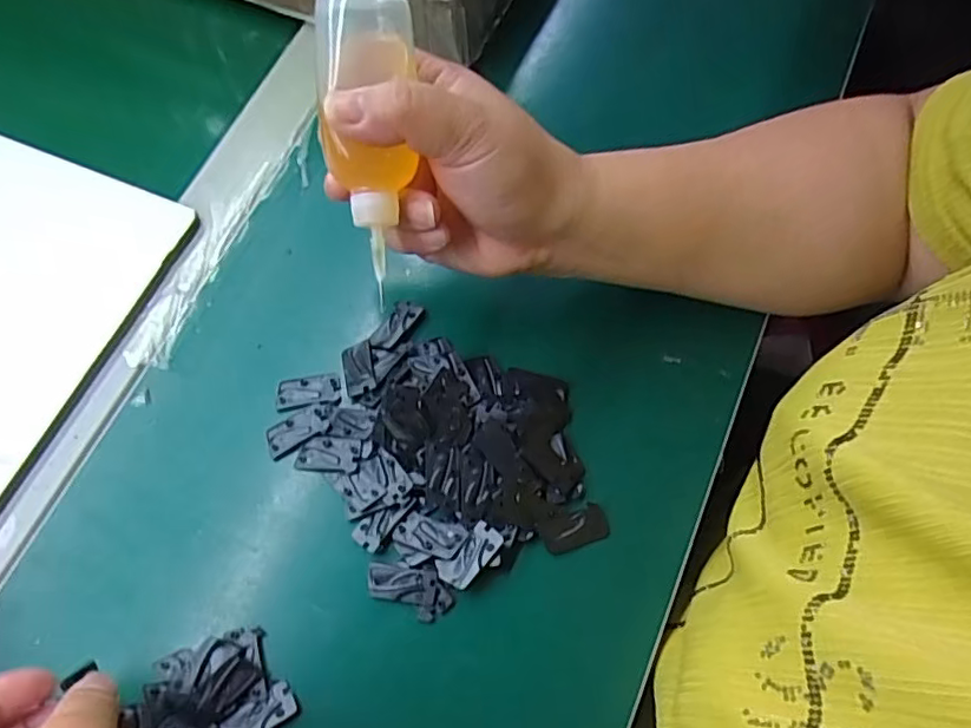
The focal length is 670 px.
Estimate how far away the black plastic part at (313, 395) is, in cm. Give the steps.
Opposite edges: (275, 399), (342, 390)
Physical span ≈ 3.6 cm
Apparent span = √((342 − 275)² + (399 − 390)²) = 68 px
Distance from the camera = focal length × physical span / apparent span = 670 × 3.6 / 68 = 35.5 cm
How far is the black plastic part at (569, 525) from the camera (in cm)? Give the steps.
Opposite edges: (539, 539), (605, 514)
Physical span ≈ 3.5 cm
Apparent span = √((605 − 539)² + (539 − 514)²) = 71 px
Distance from the camera = focal length × physical span / apparent span = 670 × 3.5 / 71 = 33.0 cm
